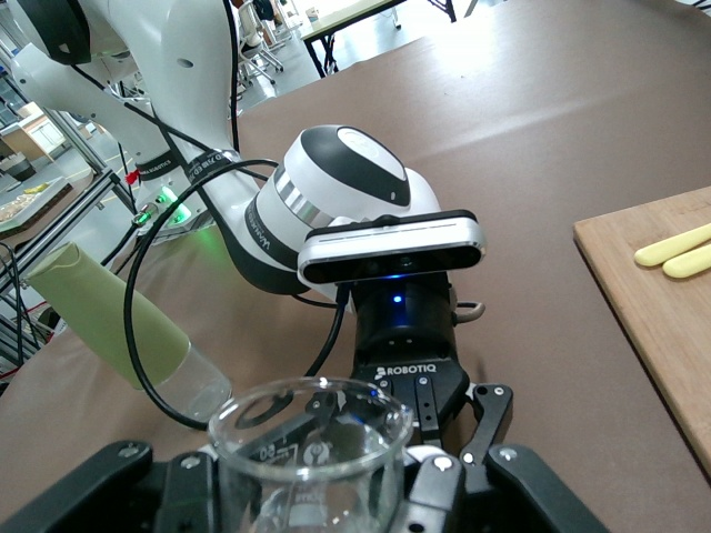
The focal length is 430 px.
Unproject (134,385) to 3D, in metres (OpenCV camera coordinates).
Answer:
(-0.225, 0.118, 0.429)

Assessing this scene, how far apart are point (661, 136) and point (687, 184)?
11.2 centimetres

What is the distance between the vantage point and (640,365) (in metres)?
0.34

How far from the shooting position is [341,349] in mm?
481

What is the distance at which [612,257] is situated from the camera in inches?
15.97

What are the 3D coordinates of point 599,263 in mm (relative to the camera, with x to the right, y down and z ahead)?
(229, -5, 407)

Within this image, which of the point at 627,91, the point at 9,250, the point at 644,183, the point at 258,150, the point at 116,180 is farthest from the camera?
the point at 116,180

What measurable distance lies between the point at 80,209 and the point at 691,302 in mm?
1794

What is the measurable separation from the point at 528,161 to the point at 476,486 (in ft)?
1.93

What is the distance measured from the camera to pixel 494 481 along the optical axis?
0.10 metres

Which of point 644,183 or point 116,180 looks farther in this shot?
point 116,180

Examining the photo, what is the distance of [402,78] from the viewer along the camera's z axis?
1109mm

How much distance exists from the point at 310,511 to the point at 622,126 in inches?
26.17

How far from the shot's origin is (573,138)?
0.61 metres

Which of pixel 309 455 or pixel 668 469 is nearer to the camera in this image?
pixel 309 455

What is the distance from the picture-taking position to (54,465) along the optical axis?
20.49 inches

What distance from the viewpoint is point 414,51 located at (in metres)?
1.25
